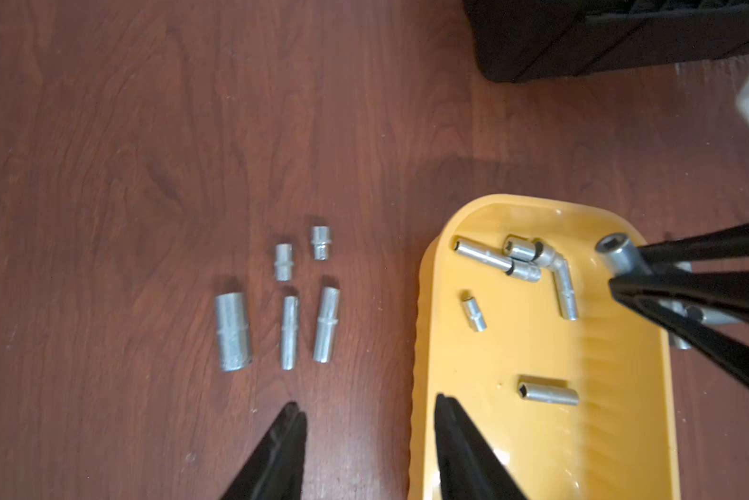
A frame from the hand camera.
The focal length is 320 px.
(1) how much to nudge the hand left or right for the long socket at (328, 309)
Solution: Left by 0.033 meters.
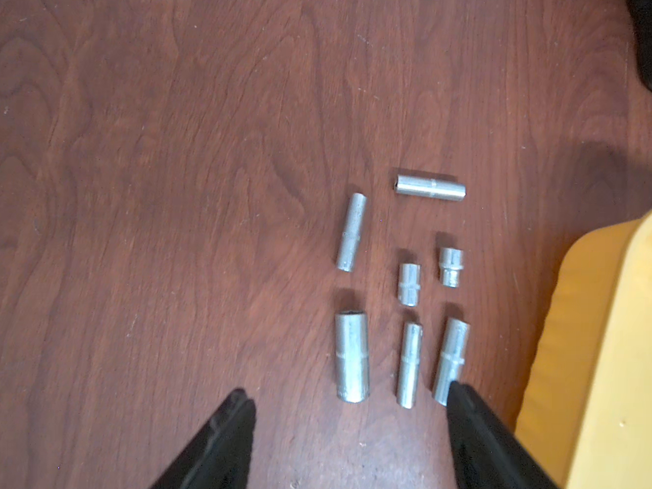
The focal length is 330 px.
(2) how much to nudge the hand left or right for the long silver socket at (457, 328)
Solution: Right by 0.064 meters.
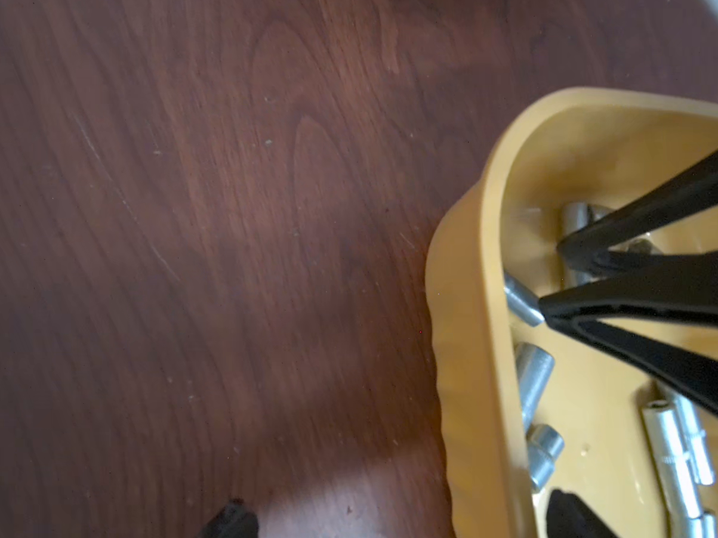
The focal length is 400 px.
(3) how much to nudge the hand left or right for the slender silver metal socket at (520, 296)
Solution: Right by 0.047 meters.
